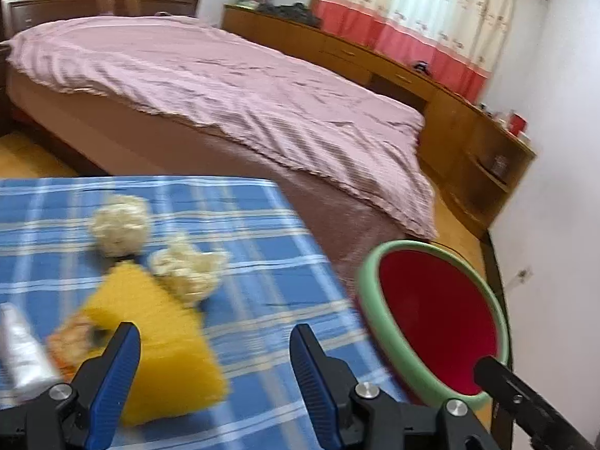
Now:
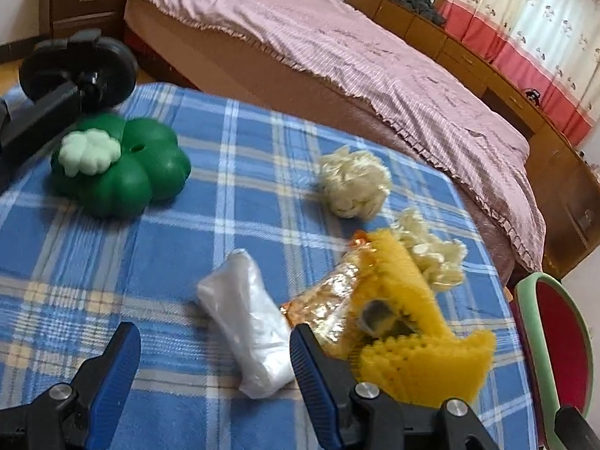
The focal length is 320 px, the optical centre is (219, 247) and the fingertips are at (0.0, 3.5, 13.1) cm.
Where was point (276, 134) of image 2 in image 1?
[73, 199]
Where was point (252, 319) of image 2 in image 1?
[9, 348]
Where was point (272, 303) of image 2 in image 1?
[32, 336]
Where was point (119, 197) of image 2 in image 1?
out of view
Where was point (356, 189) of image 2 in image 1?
[111, 234]
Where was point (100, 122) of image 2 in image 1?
out of view
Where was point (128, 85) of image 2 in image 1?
out of view
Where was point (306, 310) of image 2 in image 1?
[60, 337]
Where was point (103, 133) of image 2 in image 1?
out of view
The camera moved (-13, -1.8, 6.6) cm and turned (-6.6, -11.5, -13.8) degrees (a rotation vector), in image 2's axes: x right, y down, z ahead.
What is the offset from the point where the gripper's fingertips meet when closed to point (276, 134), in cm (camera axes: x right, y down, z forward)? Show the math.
Same point in image 1: (73, 199)
Lens distortion: too large to triangulate
Depth by eye: about 29.0 cm
Right of the camera: about 5.4 cm
Down from the camera: about -10.8 cm
From the fingertips = (right, down, depth) - fingertips = (5.4, -10.8, 29.0) - (0.0, 3.5, 13.1) = (5.4, -14.3, 15.9) cm
Is that point where the fingertips would close? no
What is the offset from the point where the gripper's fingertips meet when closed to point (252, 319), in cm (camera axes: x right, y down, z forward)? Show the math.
Same point in image 1: (9, 348)
Lens distortion: too large to triangulate
Depth by eye: about 14.5 cm
Right of the camera = (x - centre x) * depth / focal length = (252 - 219) * 14.5 / 320 = 1.5 cm
Down from the camera = (y - centre y) * depth / focal length = (319 - 247) * 14.5 / 320 = 3.3 cm
From the fingertips = (right, down, depth) - fingertips = (1.5, 3.3, 14.5) - (0.0, 3.5, 13.1) = (1.5, -0.2, 1.4) cm
Is that point where the fingertips would close? maybe
